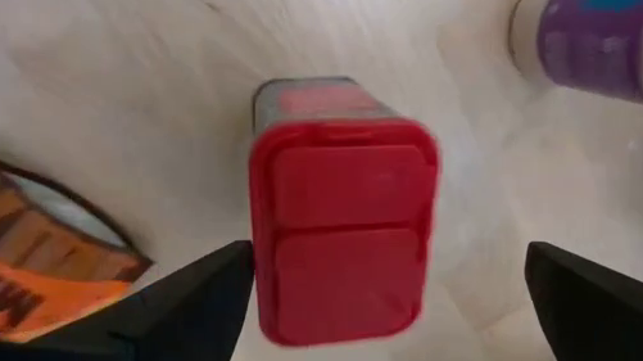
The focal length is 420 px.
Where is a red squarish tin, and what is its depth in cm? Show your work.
Location: (342, 229)
Edge pixels: (250, 212), (431, 212)
Apparent span = 431 - 250 = 181 px
Actual span ≈ 4.6 cm
Depth = focal length * actual span / apparent span = 420 * 4.6 / 181 = 10.7 cm
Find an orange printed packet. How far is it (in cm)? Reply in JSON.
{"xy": [14, 266], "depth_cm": 15.4}
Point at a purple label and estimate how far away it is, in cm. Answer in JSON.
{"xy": [638, 28], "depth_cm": 11.7}
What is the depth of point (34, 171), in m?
0.159
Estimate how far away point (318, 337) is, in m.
0.117
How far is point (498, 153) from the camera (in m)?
0.198
